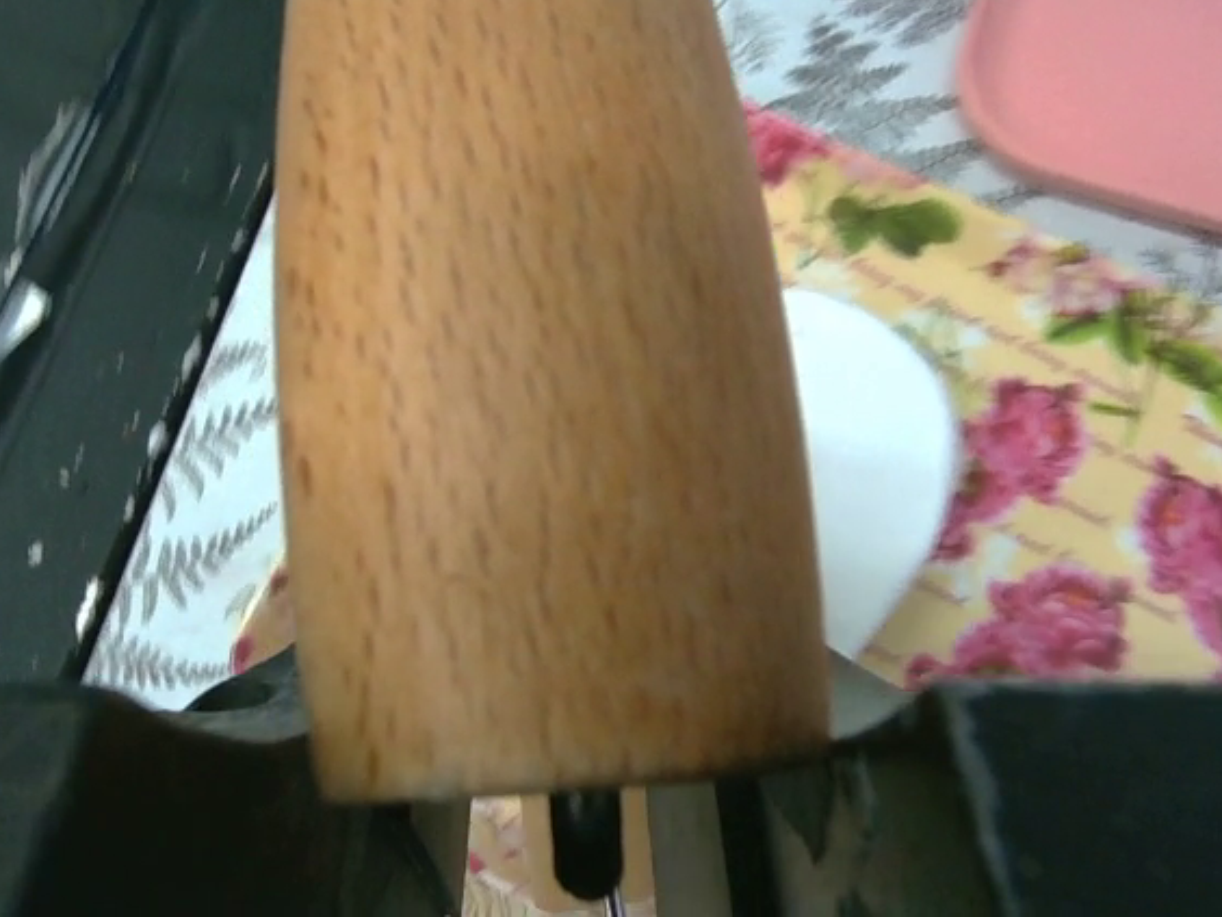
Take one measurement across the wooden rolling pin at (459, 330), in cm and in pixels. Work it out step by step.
Physical span: about 4.0 cm
Endpoints: (278, 348), (779, 301)
Span in pixels = sqrt((779 - 278)^2 + (348 - 301)^2) = 503 px
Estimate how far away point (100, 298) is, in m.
0.275
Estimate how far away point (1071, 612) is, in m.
0.237
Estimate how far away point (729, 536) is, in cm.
6.6
